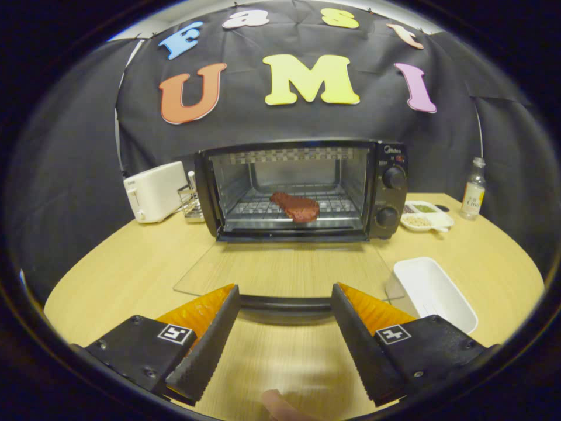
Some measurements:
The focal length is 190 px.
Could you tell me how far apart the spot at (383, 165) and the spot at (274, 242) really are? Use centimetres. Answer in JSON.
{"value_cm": 23.7}

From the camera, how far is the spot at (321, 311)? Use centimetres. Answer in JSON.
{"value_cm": 14.5}

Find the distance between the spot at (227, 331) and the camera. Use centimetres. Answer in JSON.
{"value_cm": 9.5}

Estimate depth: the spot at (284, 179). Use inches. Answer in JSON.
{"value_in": 19.6}

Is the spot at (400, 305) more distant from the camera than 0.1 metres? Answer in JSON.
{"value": true}

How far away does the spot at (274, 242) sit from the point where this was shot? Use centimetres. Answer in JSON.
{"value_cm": 33.9}

